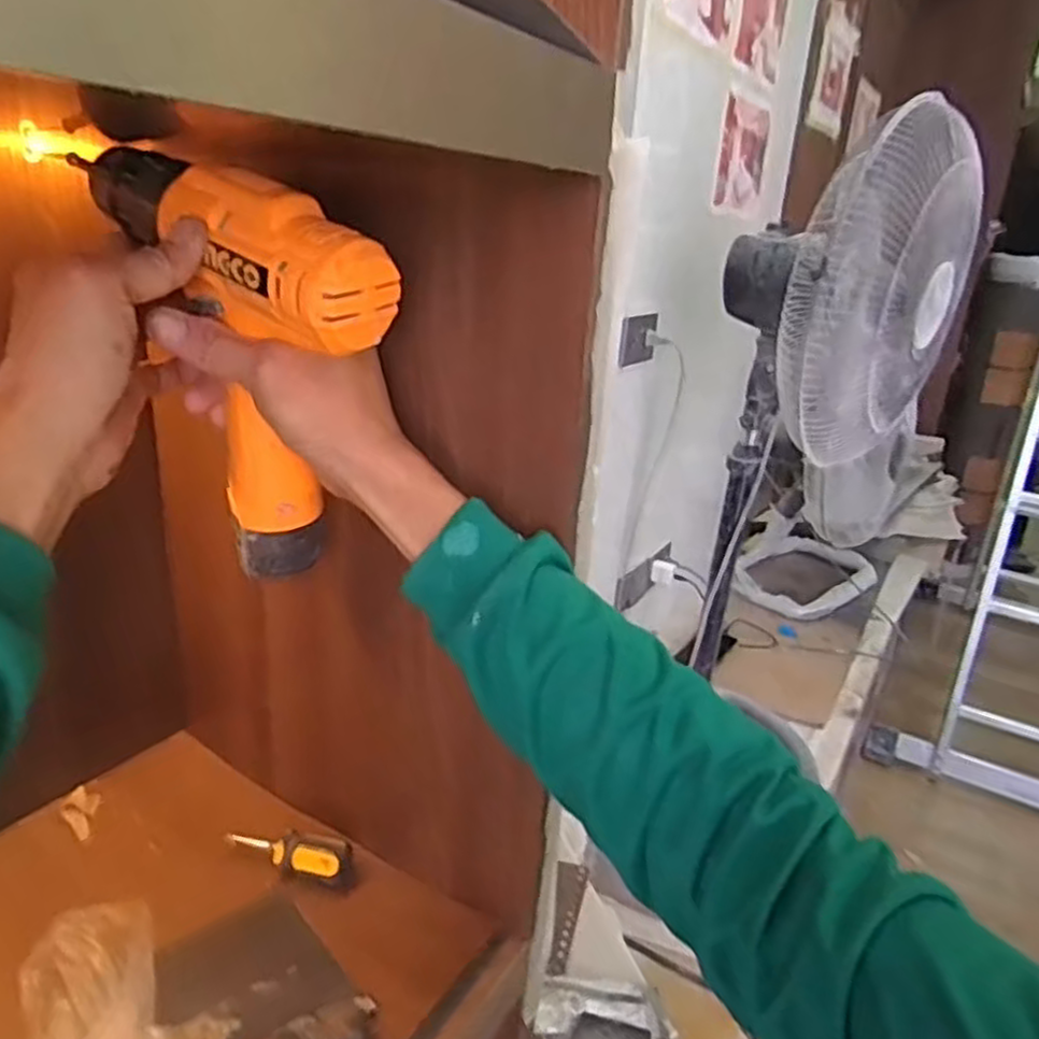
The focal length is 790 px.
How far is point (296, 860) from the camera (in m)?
0.518
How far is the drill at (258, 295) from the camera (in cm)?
40.2
